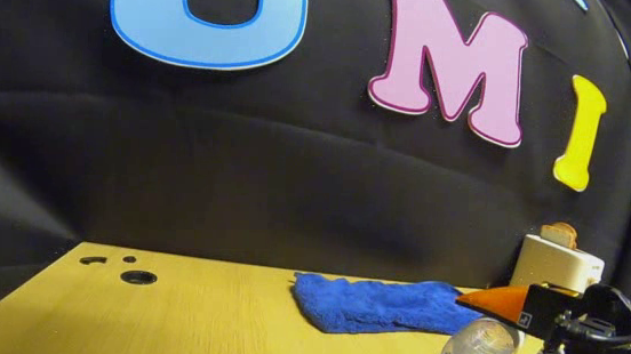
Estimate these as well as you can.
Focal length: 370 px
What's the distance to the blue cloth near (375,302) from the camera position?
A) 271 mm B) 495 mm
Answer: B)
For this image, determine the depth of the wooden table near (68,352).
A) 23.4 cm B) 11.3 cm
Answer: A)
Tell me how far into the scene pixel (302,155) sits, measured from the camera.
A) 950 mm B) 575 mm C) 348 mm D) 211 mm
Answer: B)
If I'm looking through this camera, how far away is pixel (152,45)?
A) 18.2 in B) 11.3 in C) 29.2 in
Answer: A)
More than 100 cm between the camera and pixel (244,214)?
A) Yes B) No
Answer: B)
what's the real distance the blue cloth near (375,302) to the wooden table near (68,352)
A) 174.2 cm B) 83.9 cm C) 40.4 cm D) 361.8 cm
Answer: C)
